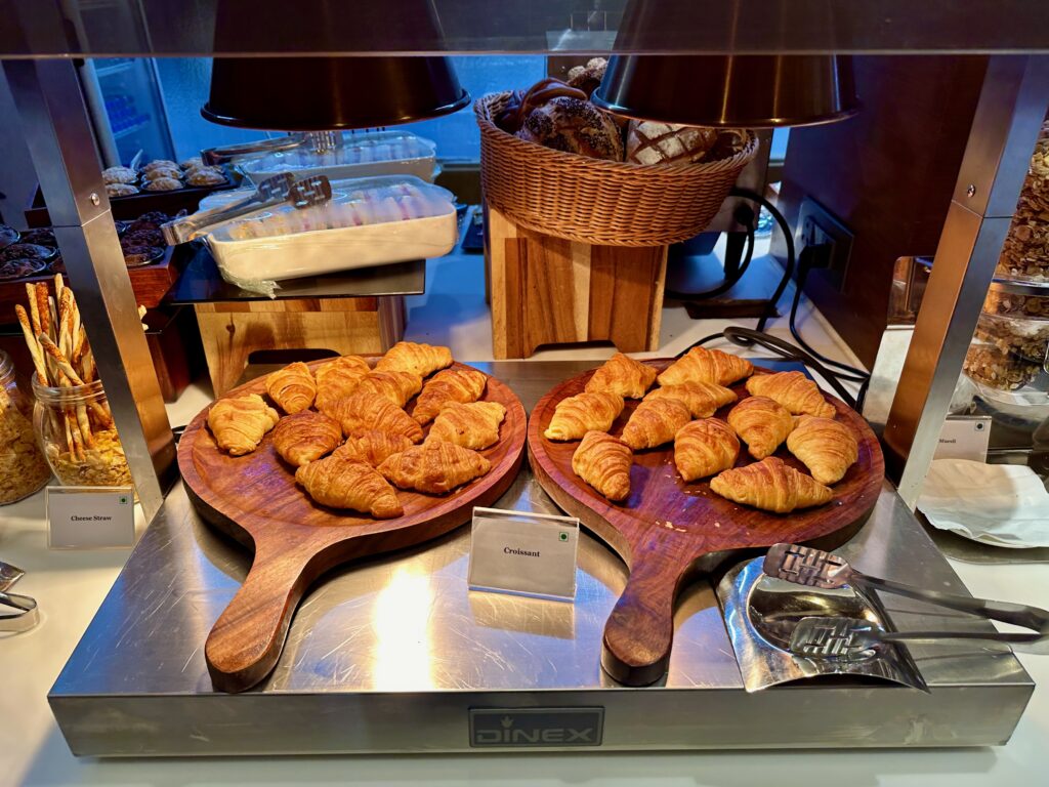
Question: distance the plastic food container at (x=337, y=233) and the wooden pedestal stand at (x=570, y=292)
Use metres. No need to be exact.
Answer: Close to 0.4 metres.

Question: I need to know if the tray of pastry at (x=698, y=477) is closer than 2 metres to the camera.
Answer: Yes

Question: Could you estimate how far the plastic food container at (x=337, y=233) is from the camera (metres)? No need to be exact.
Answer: About 1.4 metres.

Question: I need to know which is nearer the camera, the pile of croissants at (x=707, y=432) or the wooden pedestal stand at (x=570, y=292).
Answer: The pile of croissants, by the look of it.

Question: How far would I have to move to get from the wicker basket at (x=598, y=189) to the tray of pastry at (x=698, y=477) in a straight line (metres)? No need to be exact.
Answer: Straight line: 0.4 metres.

